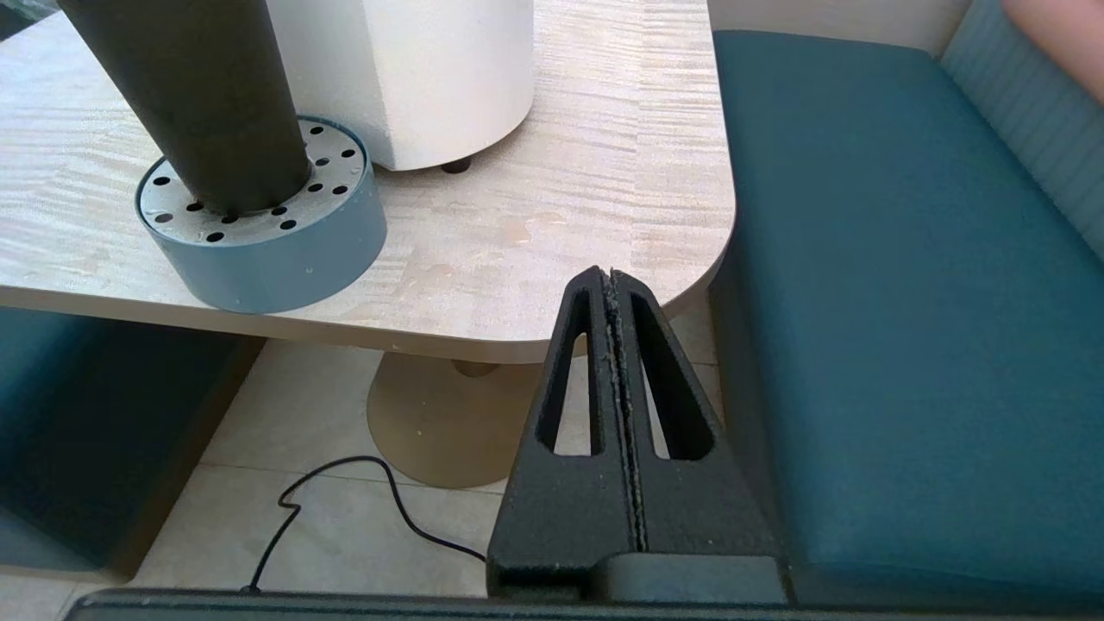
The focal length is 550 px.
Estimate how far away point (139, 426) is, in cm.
79.1
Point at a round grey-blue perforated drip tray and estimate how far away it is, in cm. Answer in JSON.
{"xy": [262, 261], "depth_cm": 27.3}
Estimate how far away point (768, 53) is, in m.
1.093
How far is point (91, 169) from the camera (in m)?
0.386
